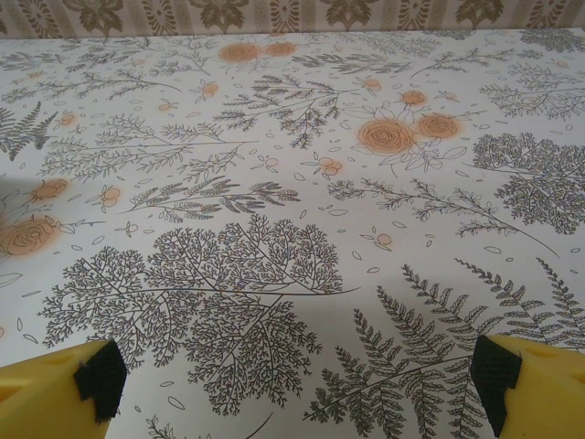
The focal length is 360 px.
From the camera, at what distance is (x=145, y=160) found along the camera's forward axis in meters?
0.253

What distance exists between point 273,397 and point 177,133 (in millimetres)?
201

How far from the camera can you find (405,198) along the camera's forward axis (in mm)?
221

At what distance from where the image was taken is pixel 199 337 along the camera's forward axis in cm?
17.1

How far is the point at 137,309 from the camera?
0.593 ft

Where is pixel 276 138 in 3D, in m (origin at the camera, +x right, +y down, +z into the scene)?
(-0.014, -0.059, 0.262)

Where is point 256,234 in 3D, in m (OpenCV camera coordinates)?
(-0.022, 0.009, 0.208)

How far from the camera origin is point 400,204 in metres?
0.218

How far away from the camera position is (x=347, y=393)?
152 mm

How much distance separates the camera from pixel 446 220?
0.209 meters

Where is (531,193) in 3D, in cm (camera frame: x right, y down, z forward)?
(14.7, -1.6, 22.0)

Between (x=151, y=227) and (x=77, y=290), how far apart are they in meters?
0.051

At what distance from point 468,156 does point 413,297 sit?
0.390ft

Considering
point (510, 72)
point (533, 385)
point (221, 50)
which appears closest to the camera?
point (533, 385)

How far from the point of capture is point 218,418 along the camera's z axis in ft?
0.486

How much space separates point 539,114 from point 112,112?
1.109 feet

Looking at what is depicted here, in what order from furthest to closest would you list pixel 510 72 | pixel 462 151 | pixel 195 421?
pixel 510 72 > pixel 462 151 > pixel 195 421

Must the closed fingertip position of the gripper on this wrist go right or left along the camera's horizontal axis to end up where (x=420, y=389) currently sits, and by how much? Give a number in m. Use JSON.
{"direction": "right", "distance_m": 0.053}

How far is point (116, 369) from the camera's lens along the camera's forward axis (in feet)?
0.297

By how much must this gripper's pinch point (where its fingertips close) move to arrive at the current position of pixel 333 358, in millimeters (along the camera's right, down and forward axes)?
(16, 28, 68)

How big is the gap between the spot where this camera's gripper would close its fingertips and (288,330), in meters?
0.080

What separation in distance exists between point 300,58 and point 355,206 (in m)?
0.189

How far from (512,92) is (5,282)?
0.376m

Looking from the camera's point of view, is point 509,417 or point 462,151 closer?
point 509,417

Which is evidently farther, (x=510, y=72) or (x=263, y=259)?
(x=510, y=72)

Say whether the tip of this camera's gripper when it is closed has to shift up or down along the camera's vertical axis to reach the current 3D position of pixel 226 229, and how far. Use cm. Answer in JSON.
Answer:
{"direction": "up", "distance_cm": 3.0}

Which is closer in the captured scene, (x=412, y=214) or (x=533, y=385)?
(x=533, y=385)
